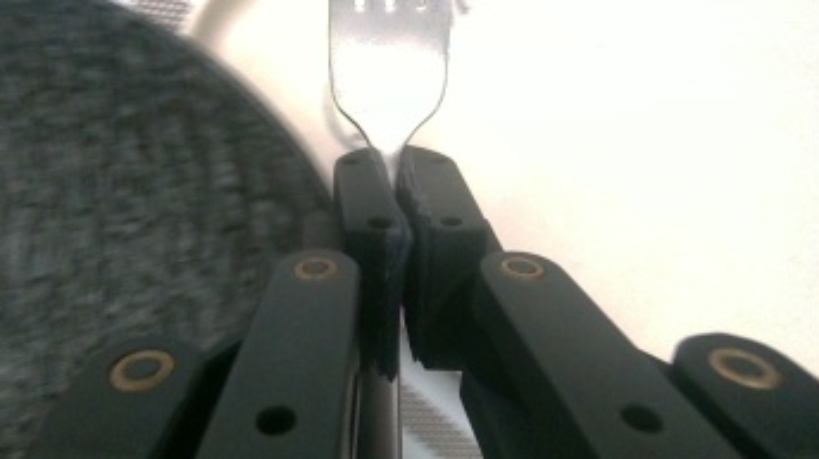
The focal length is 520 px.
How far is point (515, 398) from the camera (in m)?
0.073
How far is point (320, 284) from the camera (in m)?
0.077
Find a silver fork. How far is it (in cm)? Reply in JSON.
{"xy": [386, 27], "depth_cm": 11.3}
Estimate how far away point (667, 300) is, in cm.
17.1
